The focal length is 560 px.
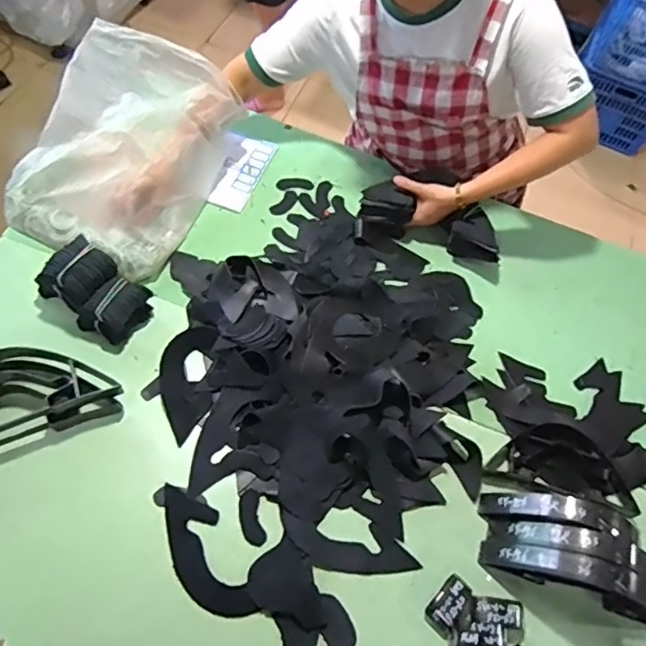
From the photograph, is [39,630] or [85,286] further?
[85,286]

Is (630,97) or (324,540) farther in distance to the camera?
(630,97)

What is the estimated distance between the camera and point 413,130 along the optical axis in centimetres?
107.1

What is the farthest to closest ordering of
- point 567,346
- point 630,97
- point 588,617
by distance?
point 630,97, point 567,346, point 588,617

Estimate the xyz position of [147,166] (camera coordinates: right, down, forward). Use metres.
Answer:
(-0.300, -0.268, 0.960)

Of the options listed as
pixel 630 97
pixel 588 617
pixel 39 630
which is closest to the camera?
pixel 39 630

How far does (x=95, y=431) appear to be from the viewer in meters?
0.803

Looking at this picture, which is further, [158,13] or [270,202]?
[158,13]

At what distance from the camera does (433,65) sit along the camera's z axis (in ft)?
3.144

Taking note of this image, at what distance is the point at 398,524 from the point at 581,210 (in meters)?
1.942

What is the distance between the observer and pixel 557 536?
755 mm

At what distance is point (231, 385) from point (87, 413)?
20.5 centimetres

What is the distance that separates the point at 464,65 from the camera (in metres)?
0.939

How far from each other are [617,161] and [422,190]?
196.4 cm

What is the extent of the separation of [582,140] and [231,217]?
0.630 meters

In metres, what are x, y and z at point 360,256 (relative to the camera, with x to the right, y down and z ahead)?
(0.071, -0.125, 1.057)

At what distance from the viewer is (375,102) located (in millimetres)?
1031

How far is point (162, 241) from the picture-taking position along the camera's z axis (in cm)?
96.9

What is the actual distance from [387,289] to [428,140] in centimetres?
31.9

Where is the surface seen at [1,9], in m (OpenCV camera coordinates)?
(-1.249, -1.215, 2.172)

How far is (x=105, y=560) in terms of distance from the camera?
2.434ft

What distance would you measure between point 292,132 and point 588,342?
0.750 meters

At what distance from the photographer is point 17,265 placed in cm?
89.2
